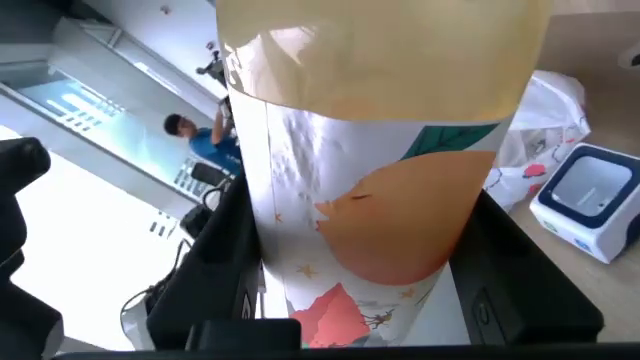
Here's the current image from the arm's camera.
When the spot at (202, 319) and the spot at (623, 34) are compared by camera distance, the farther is the spot at (623, 34).
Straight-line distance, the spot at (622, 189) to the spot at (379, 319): 398 millimeters.
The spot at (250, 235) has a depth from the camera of 91 millimeters.
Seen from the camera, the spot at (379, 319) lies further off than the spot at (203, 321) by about 36 millimeters.
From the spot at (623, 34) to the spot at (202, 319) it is 767 millimeters.
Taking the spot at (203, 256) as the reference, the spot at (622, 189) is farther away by 269 millimeters.
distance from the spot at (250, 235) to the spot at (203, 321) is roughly 28 millimeters
